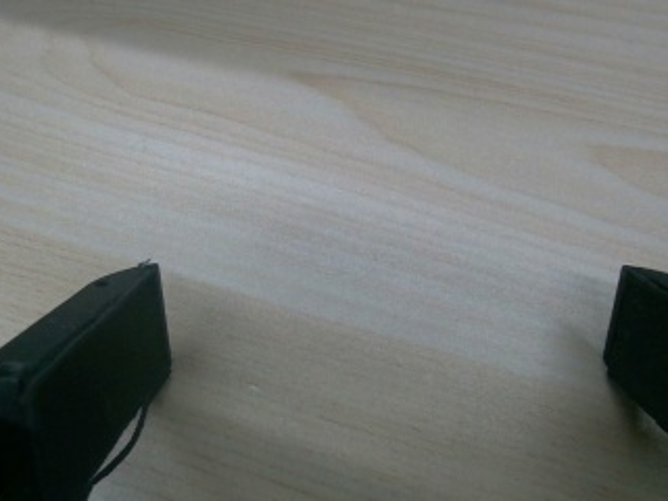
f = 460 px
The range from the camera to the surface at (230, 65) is 140 millimeters.
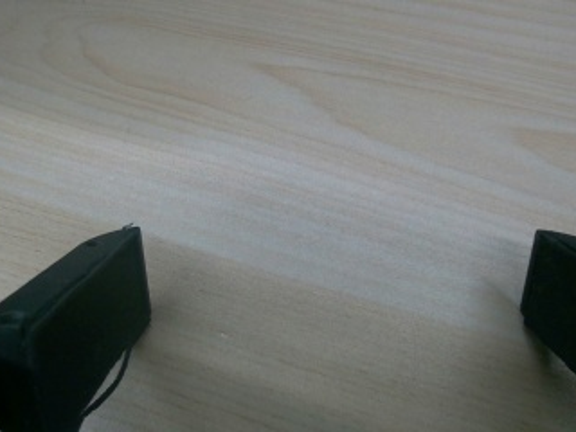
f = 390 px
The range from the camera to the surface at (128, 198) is 114 millimeters.
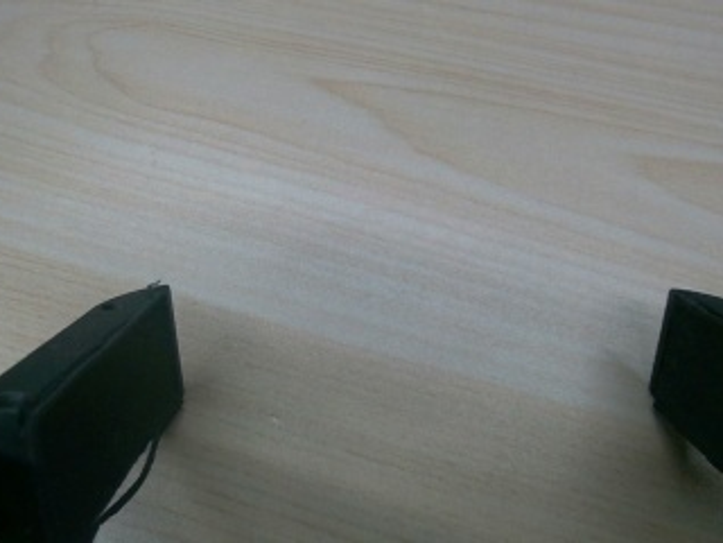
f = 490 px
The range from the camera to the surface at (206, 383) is 100 millimeters.
